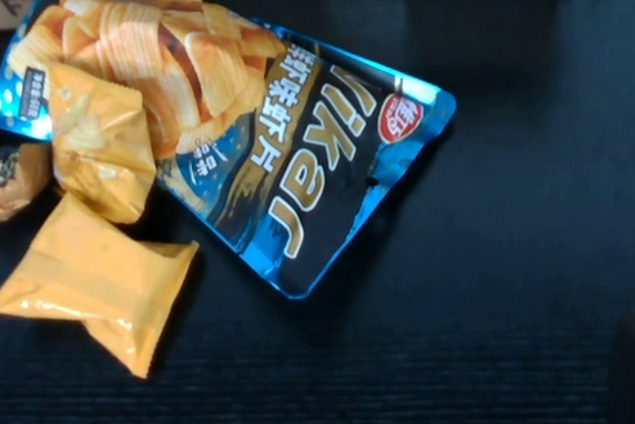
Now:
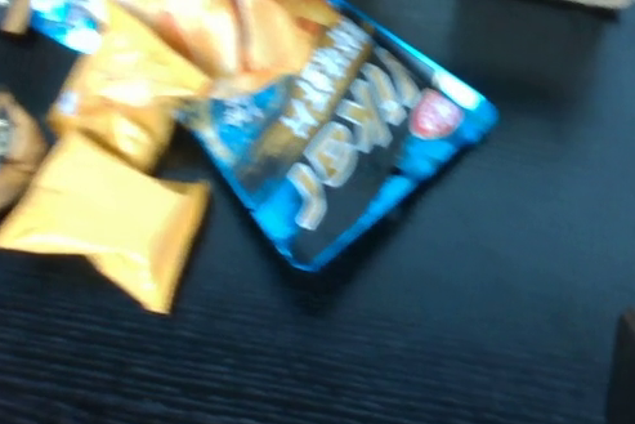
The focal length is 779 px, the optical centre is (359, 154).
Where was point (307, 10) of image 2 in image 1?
[252, 47]
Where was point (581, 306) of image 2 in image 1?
[578, 284]
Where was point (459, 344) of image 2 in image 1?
[462, 346]
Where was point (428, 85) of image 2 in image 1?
[390, 91]
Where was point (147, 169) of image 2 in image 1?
[132, 231]
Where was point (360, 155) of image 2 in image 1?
[326, 173]
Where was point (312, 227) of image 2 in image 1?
[293, 255]
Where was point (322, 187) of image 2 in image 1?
[297, 214]
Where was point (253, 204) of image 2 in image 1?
[236, 247]
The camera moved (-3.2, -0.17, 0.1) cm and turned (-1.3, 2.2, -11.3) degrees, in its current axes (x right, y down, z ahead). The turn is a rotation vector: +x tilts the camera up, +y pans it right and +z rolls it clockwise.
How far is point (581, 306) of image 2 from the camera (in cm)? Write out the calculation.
In image 1: (578, 284)
Lens distortion: small
With the camera's turn undone = (578, 284) rotated by (1.3, -2.2, 11.3) degrees = (518, 302)
Shift in x = 518 − 581 = -63 px
Pixels from centre = 518 − 359 = 159 px
Depth = (focal length × move right − pixels from centre × move ahead) ÷ shift = (779 × (-3.2) − 159 × 0.1) ÷ (-63) = (-2492.8 − 15.9) ÷ (-63) = -2508.7 ÷ (-63) = 39.8 cm
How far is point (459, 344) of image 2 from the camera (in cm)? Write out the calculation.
In image 1: (462, 346)
Lens distortion: small
With the camera's turn undone = (462, 346) rotated by (1.3, -2.2, 11.3) degrees = (394, 340)
Shift in x = 394 − 459 = -65 px
Pixels from centre = 394 − 359 = 35 px
Depth = (focal length × move right − pixels from centre × move ahead) ÷ shift = (779 × (-3.2) − 35 × 0.1) ÷ (-65) = (-2492.8 − 3.5) ÷ (-65) = -2496.3 ÷ (-65) = 38.4 cm
